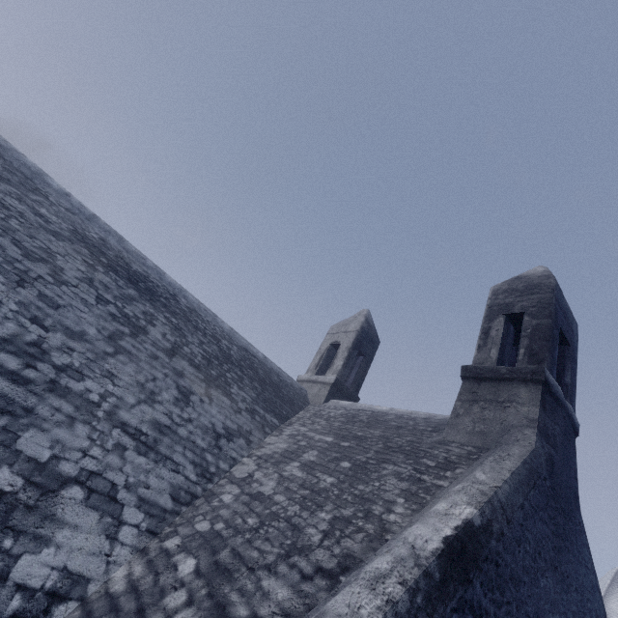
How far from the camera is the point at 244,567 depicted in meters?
2.85

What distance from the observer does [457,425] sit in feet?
17.5

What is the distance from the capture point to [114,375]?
4.48m

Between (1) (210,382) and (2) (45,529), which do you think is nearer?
(2) (45,529)

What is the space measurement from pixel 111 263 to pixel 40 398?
12.1ft

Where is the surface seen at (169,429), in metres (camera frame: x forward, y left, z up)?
(4.62, 2.09, -1.80)

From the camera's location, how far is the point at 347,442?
5625mm

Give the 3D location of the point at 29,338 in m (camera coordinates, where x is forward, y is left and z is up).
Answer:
(3.85, 3.48, -0.37)

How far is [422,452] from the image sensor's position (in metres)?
4.84

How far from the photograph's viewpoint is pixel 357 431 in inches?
243

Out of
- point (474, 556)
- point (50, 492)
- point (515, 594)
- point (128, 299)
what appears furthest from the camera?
point (128, 299)

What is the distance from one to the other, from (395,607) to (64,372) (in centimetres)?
429

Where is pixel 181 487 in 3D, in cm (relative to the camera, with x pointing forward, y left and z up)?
(414, 171, -239)

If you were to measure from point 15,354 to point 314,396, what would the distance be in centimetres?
732

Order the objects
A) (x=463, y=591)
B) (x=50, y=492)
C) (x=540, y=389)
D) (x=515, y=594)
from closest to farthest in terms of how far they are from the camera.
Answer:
(x=463, y=591), (x=50, y=492), (x=515, y=594), (x=540, y=389)

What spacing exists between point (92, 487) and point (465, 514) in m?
3.85

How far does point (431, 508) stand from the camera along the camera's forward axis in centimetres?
323

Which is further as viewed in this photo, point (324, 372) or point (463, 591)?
point (324, 372)

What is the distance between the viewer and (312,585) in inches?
101

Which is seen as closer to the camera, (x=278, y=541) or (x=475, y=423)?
(x=278, y=541)

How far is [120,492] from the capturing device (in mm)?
3496

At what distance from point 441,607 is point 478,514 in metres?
0.99

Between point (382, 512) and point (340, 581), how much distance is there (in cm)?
104
